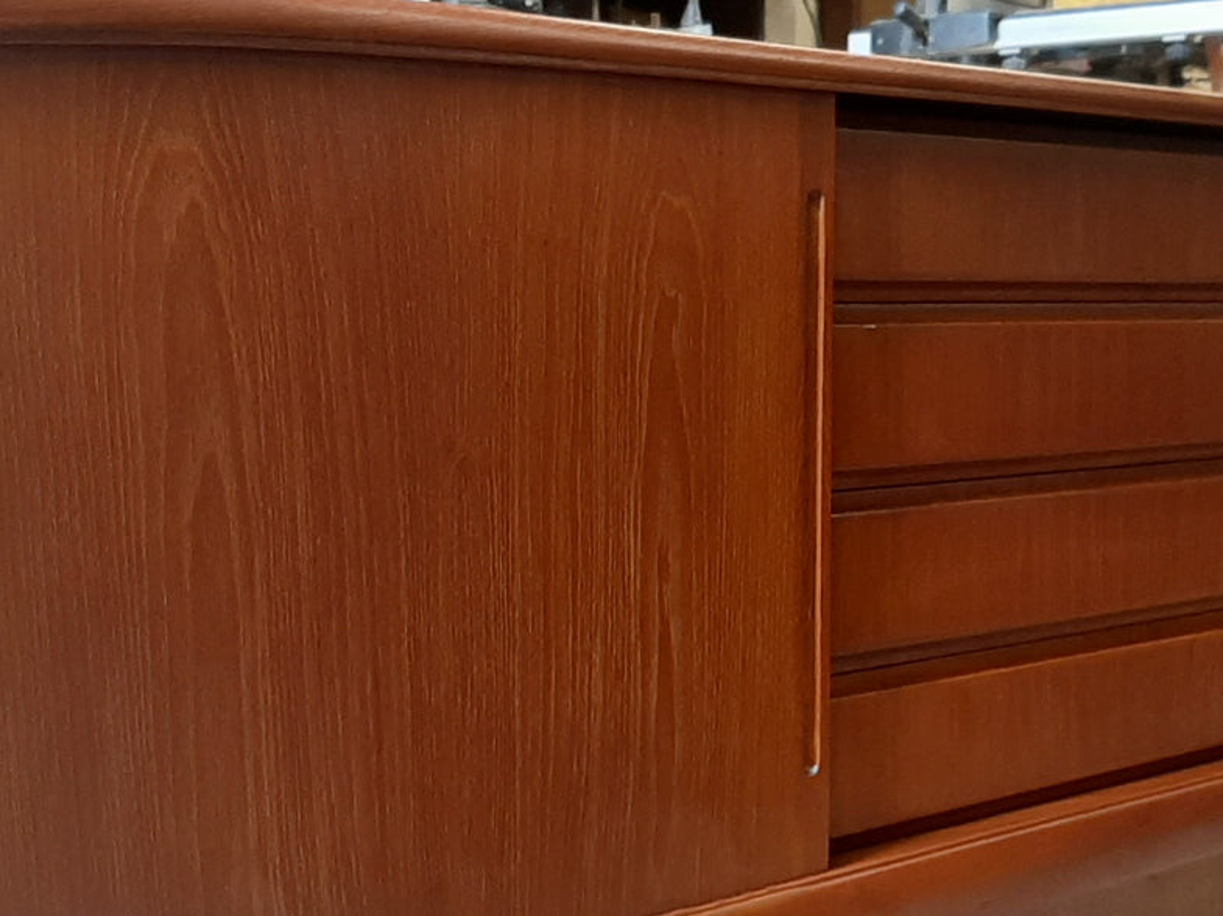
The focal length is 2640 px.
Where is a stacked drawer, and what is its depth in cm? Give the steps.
Location: (1100, 460)
Opposite edges: (993, 804), (1201, 156)
Apparent size = sqrt((1201 - 993)**2 + (804 - 156)**2) = 681 px
Real size ~ 51.3 cm
Depth = focal length * real size / apparent size = 2640 * 51.3 / 681 = 198.9 cm
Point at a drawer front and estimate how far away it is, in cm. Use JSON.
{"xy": [1108, 212], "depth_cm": 196.7}
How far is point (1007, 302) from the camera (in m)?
1.921
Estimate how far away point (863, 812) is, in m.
1.872
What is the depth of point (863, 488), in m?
1.854
